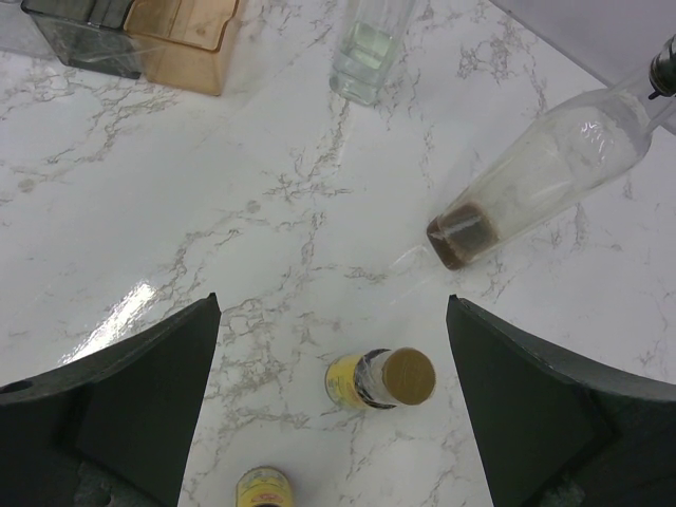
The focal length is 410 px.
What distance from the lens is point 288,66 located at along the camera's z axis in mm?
443

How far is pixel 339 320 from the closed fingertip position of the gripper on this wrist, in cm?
22.2

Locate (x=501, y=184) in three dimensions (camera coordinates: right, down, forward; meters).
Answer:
(0.113, -0.048, 0.283)

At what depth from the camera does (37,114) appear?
0.377m

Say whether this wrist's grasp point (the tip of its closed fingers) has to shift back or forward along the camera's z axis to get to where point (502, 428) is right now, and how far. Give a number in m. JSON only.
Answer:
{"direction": "back", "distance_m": 0.046}

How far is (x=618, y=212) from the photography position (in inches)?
18.19

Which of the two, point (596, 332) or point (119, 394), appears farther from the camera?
point (596, 332)

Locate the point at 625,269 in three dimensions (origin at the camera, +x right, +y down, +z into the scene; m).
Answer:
(0.312, 0.017, 0.440)

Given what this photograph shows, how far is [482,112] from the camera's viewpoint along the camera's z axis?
47.1 centimetres

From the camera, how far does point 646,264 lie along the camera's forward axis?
447 mm

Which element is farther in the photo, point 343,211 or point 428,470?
point 343,211

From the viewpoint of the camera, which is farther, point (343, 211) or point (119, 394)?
point (343, 211)

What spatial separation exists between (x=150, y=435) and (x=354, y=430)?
0.271 m

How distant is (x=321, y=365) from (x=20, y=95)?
37.2 cm

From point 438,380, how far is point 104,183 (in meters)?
0.348

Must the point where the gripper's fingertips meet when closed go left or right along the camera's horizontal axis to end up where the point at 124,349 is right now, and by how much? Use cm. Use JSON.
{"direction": "left", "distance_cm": 4.9}

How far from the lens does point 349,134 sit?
429mm

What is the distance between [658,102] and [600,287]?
0.277 m

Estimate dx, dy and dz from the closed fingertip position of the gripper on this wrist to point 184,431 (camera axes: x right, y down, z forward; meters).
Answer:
(-0.042, 0.031, -0.030)

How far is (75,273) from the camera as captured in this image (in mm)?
341

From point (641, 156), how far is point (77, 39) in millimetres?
436

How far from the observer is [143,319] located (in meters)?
0.339

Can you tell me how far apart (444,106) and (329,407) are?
0.342 m

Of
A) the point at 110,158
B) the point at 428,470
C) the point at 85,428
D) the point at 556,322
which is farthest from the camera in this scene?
the point at 556,322

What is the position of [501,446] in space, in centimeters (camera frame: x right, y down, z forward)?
(4.2, 4.9, 10.4)

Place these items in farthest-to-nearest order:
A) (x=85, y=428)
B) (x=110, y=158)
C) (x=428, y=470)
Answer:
(x=110, y=158), (x=428, y=470), (x=85, y=428)

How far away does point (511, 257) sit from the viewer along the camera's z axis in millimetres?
419
